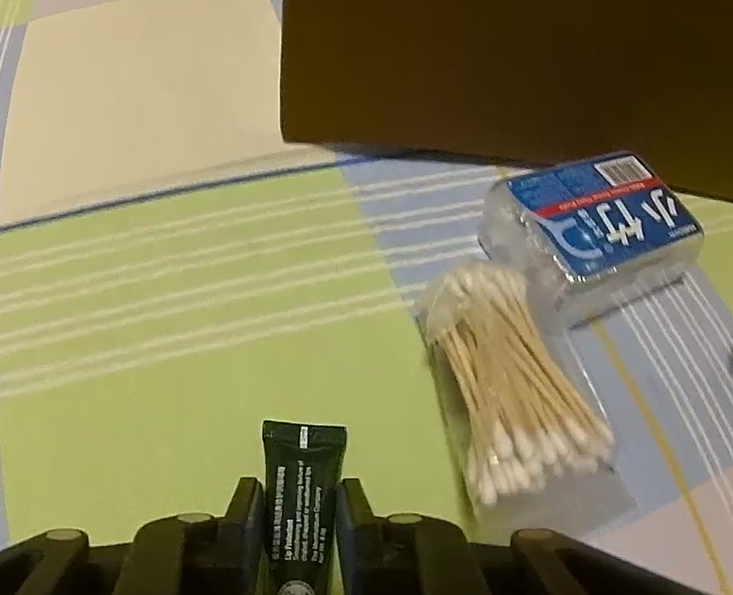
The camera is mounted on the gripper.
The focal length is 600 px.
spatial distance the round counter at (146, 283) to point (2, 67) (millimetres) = 179
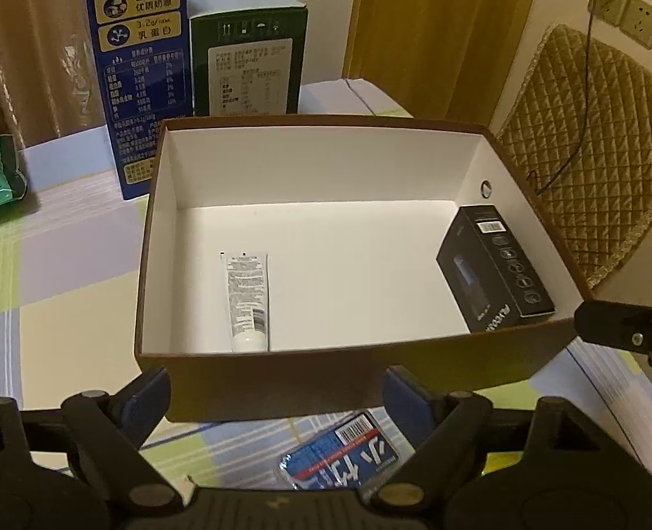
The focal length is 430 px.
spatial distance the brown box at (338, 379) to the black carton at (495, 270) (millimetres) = 176
